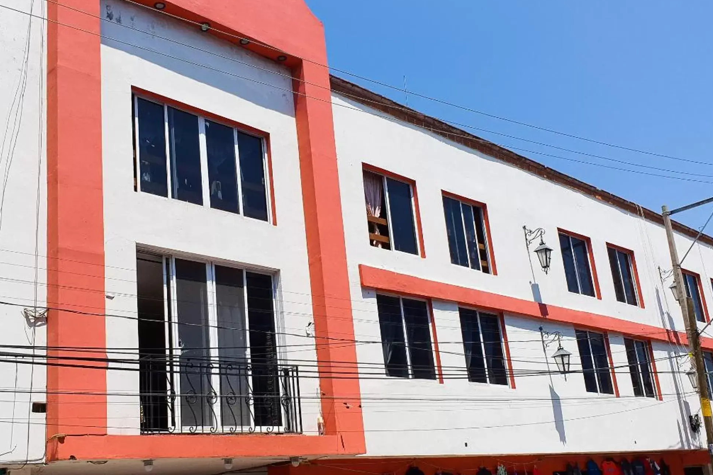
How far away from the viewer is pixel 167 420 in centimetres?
1208

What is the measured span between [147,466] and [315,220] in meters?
4.88

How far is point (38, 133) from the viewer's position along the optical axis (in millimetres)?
11721

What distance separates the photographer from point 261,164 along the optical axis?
48.9 feet

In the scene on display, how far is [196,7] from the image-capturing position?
14143 millimetres

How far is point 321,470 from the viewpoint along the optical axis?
14.8m

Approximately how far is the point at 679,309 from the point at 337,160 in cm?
1420

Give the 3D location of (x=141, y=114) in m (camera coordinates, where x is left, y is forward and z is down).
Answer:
(3.26, 13.23, -1.86)

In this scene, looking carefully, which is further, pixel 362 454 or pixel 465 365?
pixel 465 365

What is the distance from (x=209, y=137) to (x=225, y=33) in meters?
1.94

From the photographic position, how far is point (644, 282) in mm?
24456

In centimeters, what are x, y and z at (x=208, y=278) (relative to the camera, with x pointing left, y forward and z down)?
(223, 1323, 61)

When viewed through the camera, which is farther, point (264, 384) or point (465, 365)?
point (465, 365)

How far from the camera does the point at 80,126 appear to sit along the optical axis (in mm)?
11904

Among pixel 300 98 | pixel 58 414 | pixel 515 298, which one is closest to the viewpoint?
pixel 58 414

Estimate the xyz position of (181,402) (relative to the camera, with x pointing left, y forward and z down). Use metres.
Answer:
(2.44, 12.33, 2.29)

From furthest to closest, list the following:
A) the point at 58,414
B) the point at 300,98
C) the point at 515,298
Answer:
the point at 515,298 → the point at 300,98 → the point at 58,414

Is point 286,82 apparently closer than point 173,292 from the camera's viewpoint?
No

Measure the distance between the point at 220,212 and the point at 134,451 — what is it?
13.2 ft

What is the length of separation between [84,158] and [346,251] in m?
5.20

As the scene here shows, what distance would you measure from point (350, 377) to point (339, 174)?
3774 millimetres

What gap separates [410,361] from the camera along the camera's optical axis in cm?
1617

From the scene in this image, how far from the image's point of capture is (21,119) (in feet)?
38.0
